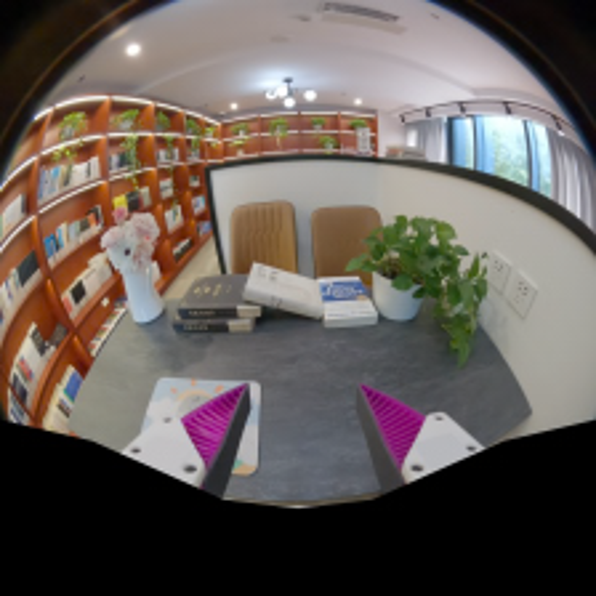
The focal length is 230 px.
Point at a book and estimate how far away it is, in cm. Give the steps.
Location: (267, 286)
Edge pixels: (247, 280), (321, 302)
Size in the image = √((321 − 247)² + (302 − 280)²) = 77 px
Real size ≈ 20.4 cm
Distance from the camera = focal length × real size / size in the image = 230 × 20.4 / 77 = 60.9 cm
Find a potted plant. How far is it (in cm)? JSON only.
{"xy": [413, 259], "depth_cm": 41.0}
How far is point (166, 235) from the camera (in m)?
2.31
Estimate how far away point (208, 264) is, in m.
3.00
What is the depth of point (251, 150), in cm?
387.2
